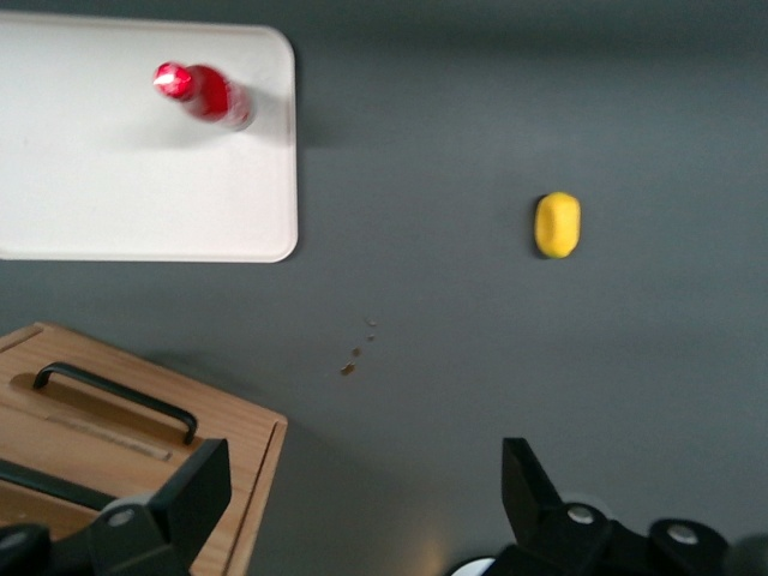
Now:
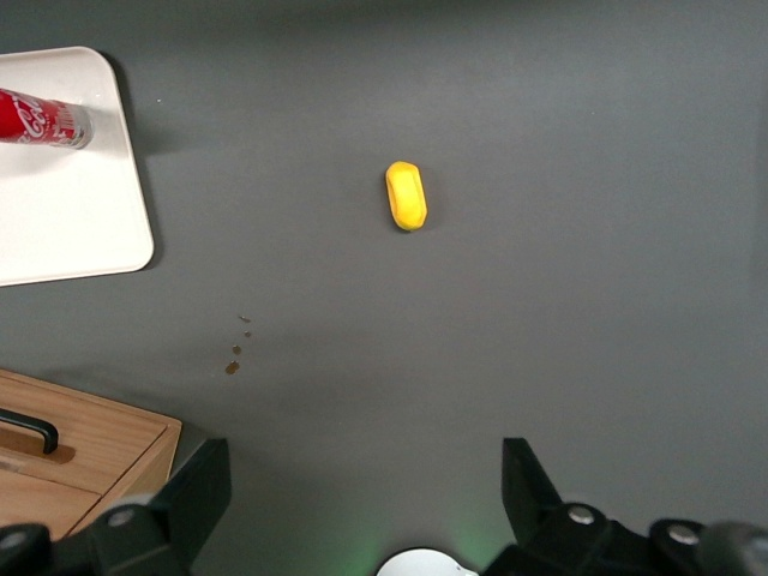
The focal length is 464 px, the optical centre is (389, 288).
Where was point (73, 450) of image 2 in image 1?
[201, 441]
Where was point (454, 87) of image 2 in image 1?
[618, 127]
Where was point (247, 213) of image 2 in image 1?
[396, 219]
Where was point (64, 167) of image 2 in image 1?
[217, 146]
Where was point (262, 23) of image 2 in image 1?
[450, 34]
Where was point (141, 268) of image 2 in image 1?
[278, 260]
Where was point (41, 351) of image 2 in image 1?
[153, 331]
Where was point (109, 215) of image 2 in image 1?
[255, 202]
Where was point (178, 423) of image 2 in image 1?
[283, 418]
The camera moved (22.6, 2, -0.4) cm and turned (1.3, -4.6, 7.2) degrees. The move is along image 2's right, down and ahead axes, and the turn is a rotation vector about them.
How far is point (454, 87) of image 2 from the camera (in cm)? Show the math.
In image 1: (618, 127)
Lens distortion: small
Without the rotation = (618, 127) rotated by (-1.3, 4.6, -7.2) degrees = (641, 101)
Disparity in x = 641 - 454 = 187 px
Pixels from centre = 641 - 389 = 252 px
Depth = (focal length · move right - pixels from centre · move ahead) / disparity = (464 · 22.6 - 252 · (-0.4)) / 187 = (10486.4 - (-100.8)) / 187 = 10587.2 / 187 = 56.6 cm
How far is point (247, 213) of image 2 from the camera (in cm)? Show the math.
In image 1: (396, 219)
Lens distortion: small
Without the rotation = (396, 219) rotated by (-1.3, 4.6, -7.2) degrees = (425, 227)
Disparity in x = 425 - 247 = 178 px
Pixels from centre = 425 - 389 = 36 px
Depth = (focal length · move right - pixels from centre · move ahead) / disparity = (464 · 22.6 - 36 · (-0.4)) / 178 = (10486.4 - (-14.4)) / 178 = 10500.8 / 178 = 59.0 cm
